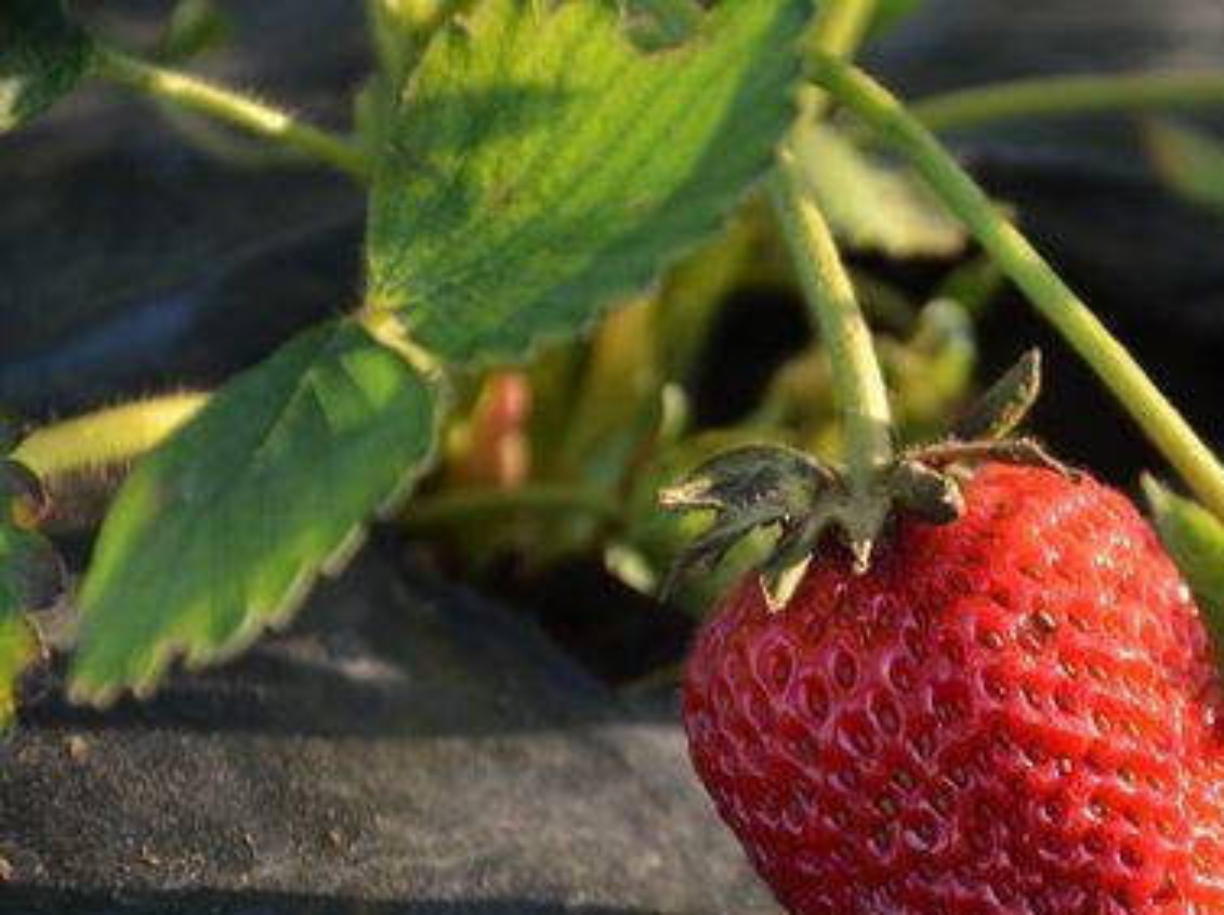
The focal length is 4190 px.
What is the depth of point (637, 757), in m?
0.329
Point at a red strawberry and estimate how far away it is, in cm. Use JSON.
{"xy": [1024, 816], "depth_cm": 26.7}
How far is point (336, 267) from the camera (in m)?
0.375
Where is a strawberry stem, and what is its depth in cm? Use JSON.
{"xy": [1095, 358], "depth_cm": 28.0}
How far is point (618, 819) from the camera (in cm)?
32.0
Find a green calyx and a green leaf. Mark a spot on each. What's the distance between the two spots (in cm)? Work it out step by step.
Green calyx: at (849, 491), depth ≈ 27.0 cm
Green leaf: at (251, 507), depth ≈ 26.0 cm
Difference across the image ≈ 3.7 cm
Depth difference = 27.0 - 26.0 = 1.0 cm
Straight-line distance = √(difference across the image² + depth difference²) = √(3.7² + 1.0²) = 3.8 cm
